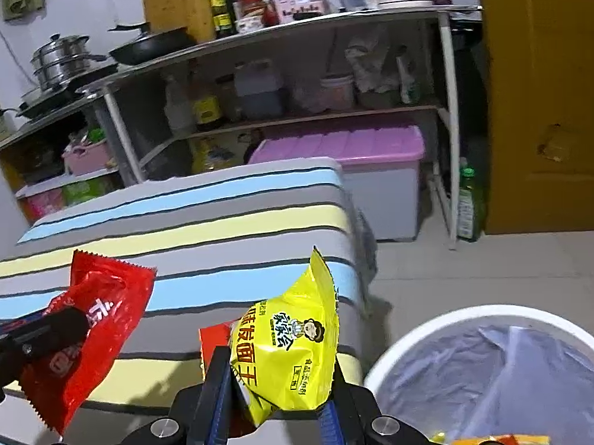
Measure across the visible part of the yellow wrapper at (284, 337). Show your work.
Actual size ≈ 3.2 cm
Opposite edges: (232, 352), (338, 322)
Size in the image = √((338 − 232)² + (352 − 322)²) = 110 px
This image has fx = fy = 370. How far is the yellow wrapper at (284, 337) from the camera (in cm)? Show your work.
Depth = focal length × actual size ÷ size in the image = 370 × 3.2 ÷ 110 = 10.8 cm
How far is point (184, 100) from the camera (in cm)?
123.5
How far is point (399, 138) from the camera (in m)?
1.009
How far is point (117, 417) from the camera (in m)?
0.237
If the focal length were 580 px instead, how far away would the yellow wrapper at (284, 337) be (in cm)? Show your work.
Depth = focal length × actual size ÷ size in the image = 580 × 3.2 ÷ 110 = 16.9 cm
